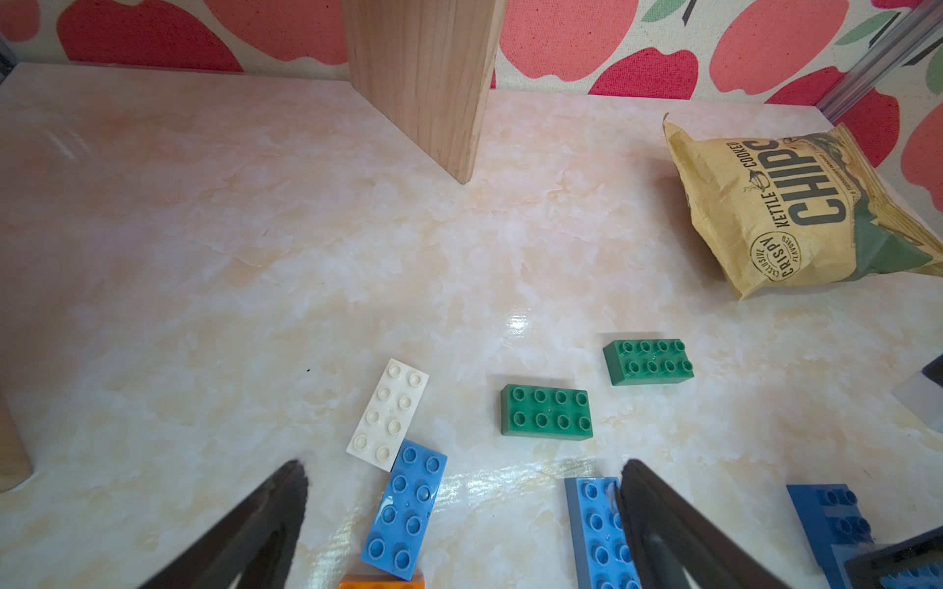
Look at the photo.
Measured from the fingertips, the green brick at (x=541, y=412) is 16 cm away.
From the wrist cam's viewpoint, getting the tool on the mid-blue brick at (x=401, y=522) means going down.
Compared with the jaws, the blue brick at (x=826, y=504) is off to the right.
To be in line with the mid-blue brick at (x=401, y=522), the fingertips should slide 4 cm to the left.
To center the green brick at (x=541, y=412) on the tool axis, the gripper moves 6 cm to the right and 10 cm down.
